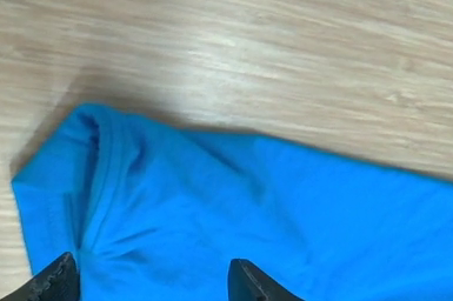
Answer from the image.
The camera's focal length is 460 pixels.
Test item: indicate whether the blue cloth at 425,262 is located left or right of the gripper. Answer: Right
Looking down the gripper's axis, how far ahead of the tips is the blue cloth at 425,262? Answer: Roughly 3.3 in
